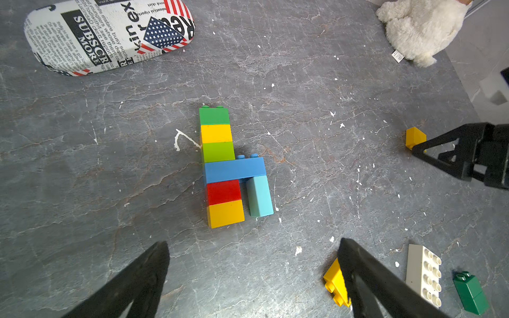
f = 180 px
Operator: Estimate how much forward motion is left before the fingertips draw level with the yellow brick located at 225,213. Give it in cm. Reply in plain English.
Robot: Along the gripper's pointing direction, the yellow brick located at 225,213 lies ahead of the fingertips by 6.2 cm.
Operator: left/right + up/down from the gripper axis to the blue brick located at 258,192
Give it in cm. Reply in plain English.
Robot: To center the blue brick located at 258,192 on the tool axis, the gripper moves 0.5 cm to the right and 3.0 cm down.
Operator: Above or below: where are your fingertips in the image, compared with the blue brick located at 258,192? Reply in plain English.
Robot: In the image, the fingertips are below the blue brick located at 258,192.
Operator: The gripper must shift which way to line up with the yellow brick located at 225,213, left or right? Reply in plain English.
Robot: To grasp the yellow brick located at 225,213, the jaws have to slide left.
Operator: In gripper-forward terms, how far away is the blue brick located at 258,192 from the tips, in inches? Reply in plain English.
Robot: The gripper's remaining advance to be level with the blue brick located at 258,192 is 3.3 in.
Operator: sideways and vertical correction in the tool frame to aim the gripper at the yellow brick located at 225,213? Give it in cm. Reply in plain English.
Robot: Aligning the claw with the yellow brick located at 225,213 in the gripper frame takes 2.7 cm to the left and 3.6 cm down.
